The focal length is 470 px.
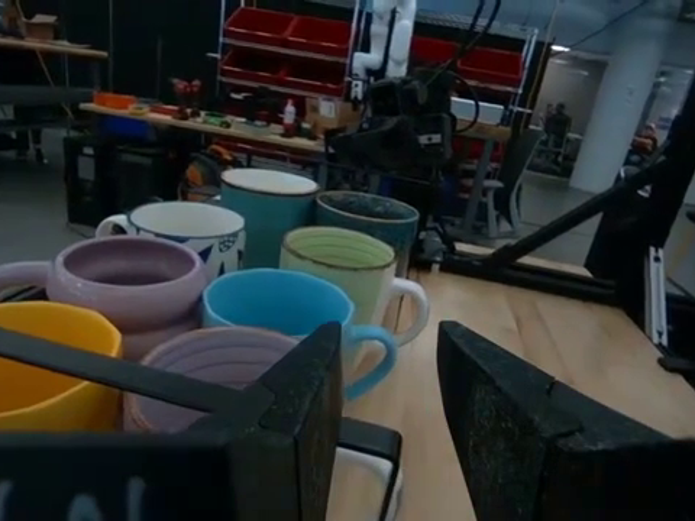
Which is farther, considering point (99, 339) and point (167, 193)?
point (167, 193)

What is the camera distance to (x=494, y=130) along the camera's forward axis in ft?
10.00

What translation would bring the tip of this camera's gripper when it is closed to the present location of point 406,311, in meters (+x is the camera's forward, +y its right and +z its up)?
(0.496, 0.065, -0.046)

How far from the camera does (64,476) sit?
35 millimetres

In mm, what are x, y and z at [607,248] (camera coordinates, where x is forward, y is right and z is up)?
(795, 447, 21)

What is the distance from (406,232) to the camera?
0.43 metres

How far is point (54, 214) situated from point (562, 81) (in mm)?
4802

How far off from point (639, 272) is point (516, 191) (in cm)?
280.8

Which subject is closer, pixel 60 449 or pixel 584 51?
pixel 60 449

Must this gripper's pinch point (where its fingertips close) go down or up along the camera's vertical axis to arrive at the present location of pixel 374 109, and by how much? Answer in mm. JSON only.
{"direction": "up", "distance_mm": 219}

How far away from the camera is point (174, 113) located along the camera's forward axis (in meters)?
3.09

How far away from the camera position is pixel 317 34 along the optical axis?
3.90 metres

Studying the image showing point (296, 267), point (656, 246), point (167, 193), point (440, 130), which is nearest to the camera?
point (296, 267)

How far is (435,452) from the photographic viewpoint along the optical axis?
0.37 meters

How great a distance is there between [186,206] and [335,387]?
32.0 cm

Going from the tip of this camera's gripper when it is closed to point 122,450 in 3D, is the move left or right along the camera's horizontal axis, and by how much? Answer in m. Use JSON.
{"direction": "left", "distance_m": 0.028}

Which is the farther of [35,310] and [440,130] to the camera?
[440,130]

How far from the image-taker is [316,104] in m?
3.17

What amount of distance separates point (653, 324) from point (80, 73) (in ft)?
15.08

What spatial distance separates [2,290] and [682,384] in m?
0.67

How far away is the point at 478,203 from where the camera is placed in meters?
3.35

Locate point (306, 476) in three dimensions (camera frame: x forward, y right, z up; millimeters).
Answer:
(65, -6, -30)

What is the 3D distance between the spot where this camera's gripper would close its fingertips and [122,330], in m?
0.19

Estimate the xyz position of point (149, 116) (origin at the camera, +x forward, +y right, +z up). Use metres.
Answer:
(2.895, -1.214, 0.886)

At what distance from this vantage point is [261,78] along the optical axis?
4.04m

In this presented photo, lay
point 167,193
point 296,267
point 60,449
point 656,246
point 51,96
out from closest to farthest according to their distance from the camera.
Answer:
point 60,449 → point 296,267 → point 656,246 → point 167,193 → point 51,96

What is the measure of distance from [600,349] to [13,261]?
8.932 ft
